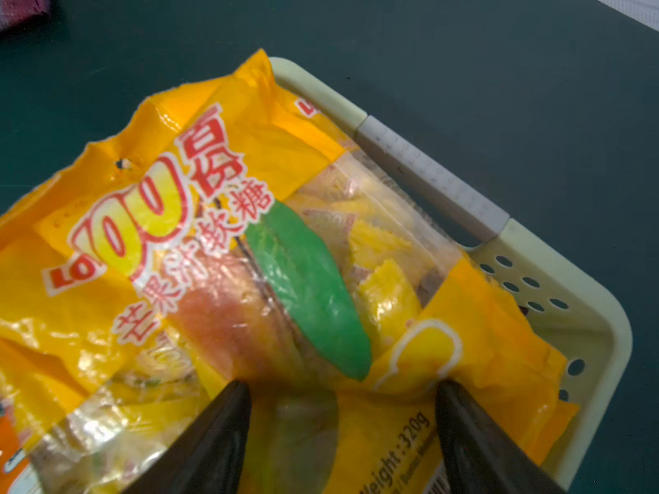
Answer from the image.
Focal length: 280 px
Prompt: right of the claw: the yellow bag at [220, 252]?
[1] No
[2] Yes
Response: [1] No

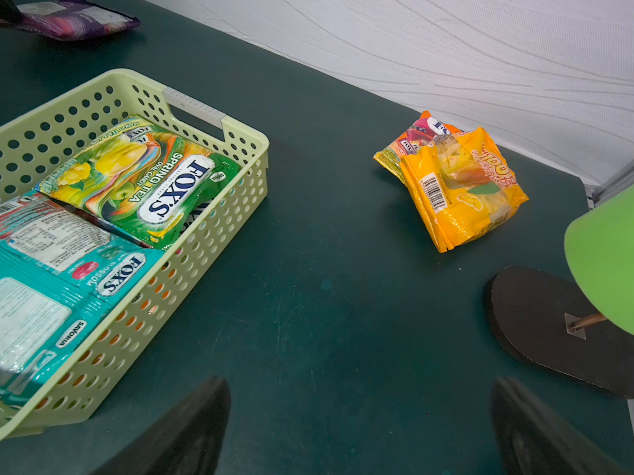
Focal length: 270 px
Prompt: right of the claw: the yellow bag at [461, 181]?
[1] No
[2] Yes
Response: [2] Yes

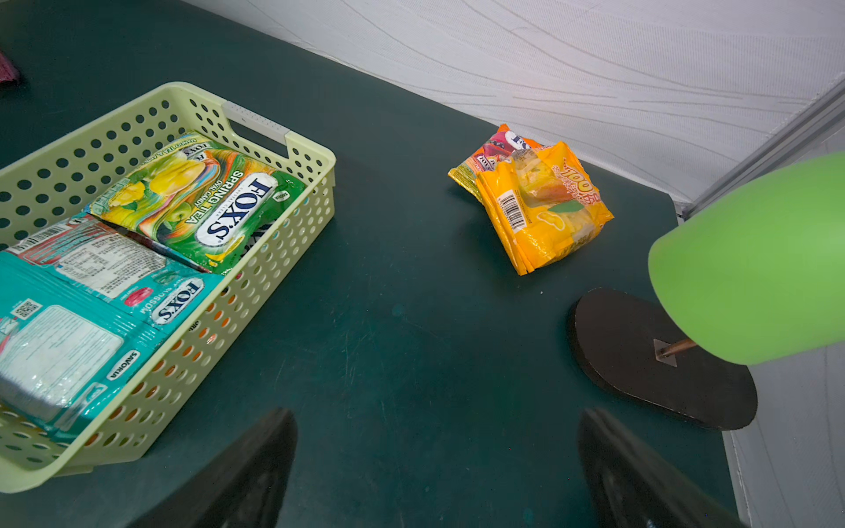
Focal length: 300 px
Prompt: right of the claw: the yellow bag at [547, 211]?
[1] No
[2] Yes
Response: [2] Yes

